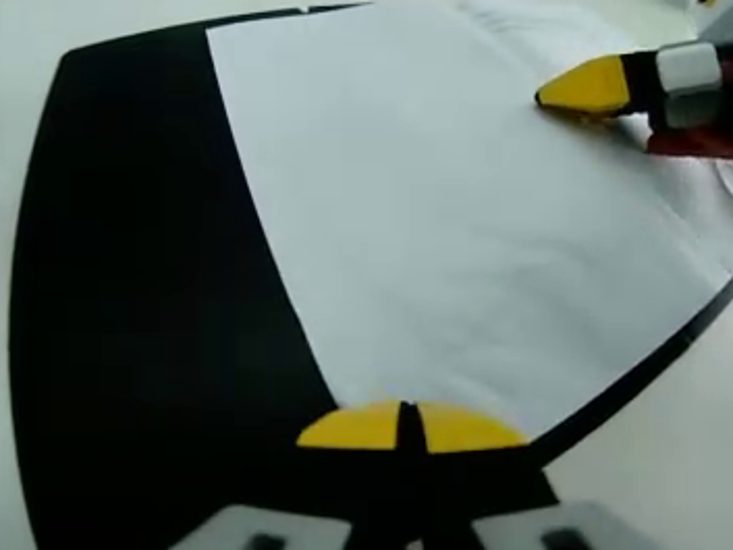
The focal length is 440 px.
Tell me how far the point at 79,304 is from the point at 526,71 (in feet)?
0.910

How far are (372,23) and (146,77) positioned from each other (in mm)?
158

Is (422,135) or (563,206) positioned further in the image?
(422,135)

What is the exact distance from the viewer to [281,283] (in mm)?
152

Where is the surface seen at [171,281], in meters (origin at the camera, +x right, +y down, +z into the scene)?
(-0.070, 0.004, 0.147)

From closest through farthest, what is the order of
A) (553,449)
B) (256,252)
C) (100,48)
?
(553,449), (256,252), (100,48)

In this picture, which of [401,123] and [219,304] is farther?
[401,123]

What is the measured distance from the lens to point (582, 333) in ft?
0.483

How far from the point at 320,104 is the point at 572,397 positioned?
0.176 metres

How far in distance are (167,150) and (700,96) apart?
0.857 ft

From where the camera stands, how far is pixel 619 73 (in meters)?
0.168

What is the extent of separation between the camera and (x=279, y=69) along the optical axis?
0.226 metres

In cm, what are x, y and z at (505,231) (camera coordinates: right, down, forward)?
(5.6, -1.7, 17.1)

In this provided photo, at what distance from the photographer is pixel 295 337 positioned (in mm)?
142

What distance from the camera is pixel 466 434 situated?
3.90 inches

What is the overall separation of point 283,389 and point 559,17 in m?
0.393

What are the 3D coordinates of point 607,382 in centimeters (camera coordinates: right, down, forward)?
(8.5, 4.2, 13.8)

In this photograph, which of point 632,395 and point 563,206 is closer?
point 632,395

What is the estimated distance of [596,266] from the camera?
6.45 inches

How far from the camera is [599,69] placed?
0.173 meters

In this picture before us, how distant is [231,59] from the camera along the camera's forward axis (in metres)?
0.230

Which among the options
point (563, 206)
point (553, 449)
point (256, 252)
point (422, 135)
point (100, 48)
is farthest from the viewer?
point (100, 48)

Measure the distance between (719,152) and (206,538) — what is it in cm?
26.7
